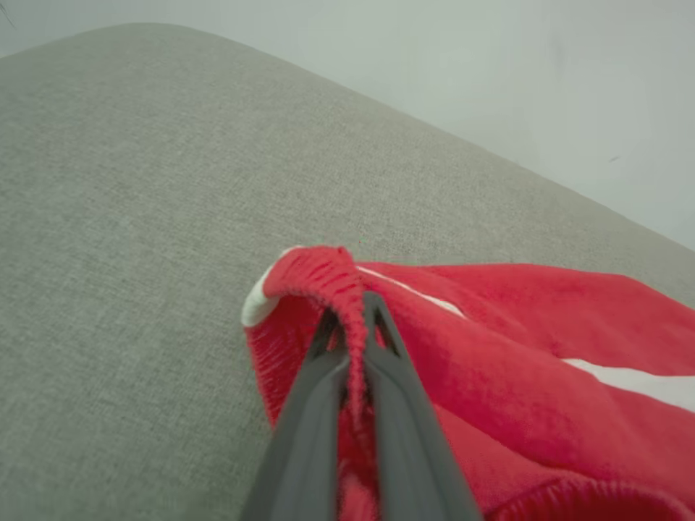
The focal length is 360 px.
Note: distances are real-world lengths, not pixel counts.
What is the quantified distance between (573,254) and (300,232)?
182mm

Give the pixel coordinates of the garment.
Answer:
[535,341]

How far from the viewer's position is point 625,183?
0.507 m

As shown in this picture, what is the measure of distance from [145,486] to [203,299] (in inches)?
2.48

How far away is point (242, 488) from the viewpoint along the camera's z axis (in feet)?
0.353

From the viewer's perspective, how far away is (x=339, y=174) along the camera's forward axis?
8.50 inches

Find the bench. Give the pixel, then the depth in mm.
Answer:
(65,216), 147 mm

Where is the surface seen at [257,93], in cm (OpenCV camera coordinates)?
(-6.8, -12.4, 25.9)

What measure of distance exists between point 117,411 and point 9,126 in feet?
0.560

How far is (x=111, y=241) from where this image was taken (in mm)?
145

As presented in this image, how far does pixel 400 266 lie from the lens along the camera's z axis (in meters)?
0.165

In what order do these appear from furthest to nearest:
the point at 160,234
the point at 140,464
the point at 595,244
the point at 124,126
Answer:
1. the point at 595,244
2. the point at 124,126
3. the point at 160,234
4. the point at 140,464

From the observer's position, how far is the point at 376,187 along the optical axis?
0.217m

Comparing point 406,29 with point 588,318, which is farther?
point 406,29

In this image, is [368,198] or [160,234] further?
[368,198]

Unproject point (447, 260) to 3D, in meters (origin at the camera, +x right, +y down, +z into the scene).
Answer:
(0.052, -0.001, 0.191)

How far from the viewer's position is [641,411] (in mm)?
148

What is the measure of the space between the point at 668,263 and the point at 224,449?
0.337m

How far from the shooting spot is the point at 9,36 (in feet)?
2.023
